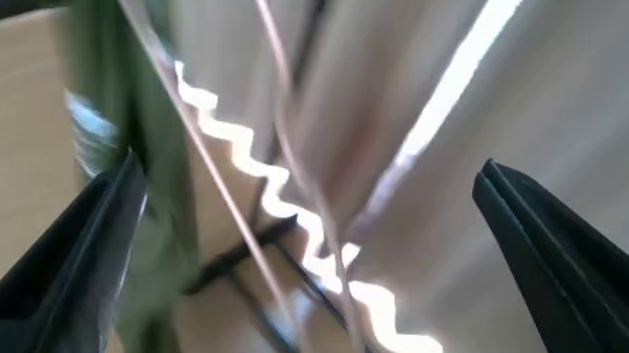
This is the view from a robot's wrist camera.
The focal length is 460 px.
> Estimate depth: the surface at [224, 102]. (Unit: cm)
Around 127.6 cm.
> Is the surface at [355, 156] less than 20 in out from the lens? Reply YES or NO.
NO
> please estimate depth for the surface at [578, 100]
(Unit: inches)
Maybe 24.4 in.
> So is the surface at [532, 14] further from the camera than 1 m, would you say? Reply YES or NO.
NO
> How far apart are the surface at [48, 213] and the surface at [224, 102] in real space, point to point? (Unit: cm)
55.2 cm
